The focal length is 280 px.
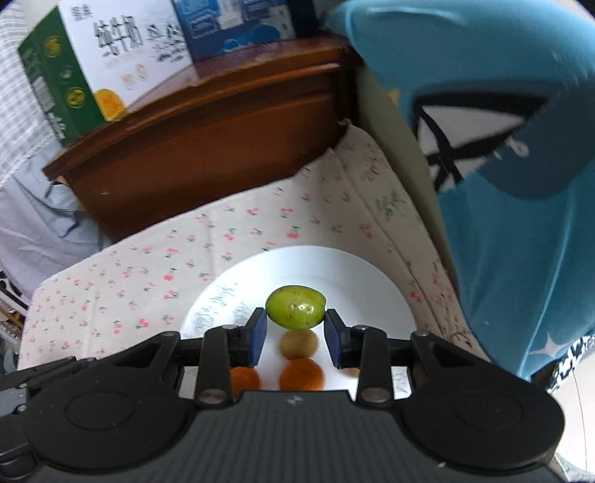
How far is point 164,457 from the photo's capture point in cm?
3.5

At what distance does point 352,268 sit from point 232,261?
0.13 meters

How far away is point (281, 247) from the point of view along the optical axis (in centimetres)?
30.0

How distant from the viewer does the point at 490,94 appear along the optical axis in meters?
0.08

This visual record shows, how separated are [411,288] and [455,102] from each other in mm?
148

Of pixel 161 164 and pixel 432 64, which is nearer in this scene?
pixel 432 64

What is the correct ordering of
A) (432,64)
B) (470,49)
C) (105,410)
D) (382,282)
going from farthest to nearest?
(382,282) → (432,64) → (470,49) → (105,410)

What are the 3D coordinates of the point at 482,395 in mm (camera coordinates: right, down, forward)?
(45, 35, 48)

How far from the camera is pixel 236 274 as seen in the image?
0.27m

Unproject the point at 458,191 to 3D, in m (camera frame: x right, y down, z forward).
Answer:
(0.083, -0.029, 0.121)

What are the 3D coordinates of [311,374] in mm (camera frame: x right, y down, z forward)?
(12, 86, 177)

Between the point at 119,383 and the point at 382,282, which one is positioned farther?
the point at 382,282

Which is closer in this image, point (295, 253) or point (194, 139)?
point (295, 253)

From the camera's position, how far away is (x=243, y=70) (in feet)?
0.81

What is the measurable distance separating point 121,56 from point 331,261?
1.333 ft

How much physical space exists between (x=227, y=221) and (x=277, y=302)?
8.55 inches

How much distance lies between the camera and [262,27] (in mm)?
365

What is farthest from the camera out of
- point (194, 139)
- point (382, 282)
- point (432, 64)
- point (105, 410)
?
point (194, 139)

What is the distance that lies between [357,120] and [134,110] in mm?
279

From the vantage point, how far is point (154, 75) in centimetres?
35.2

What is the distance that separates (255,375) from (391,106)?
0.782ft

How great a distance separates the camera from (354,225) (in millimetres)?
271

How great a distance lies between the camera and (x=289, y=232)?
0.31 metres
